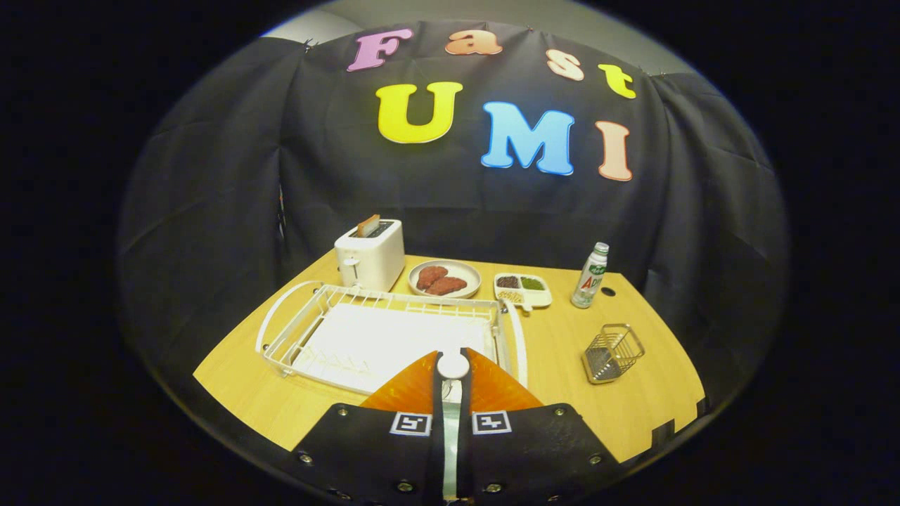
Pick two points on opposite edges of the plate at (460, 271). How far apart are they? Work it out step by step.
Actual size: about 21.4 cm
Edge pixels: (408, 276), (480, 280)
Size in pixels = sqrt((480 - 408)^2 + (280 - 276)^2) = 72 px
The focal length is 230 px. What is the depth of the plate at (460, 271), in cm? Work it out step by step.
Distance = focal length * actual size / size in pixels = 230 * 21.4 / 72 = 68.4 cm
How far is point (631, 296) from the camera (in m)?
0.634
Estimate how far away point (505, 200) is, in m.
0.840
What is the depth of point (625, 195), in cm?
76.3
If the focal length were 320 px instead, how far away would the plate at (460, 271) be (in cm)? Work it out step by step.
Distance = focal length * actual size / size in pixels = 320 * 21.4 / 72 = 95.1 cm
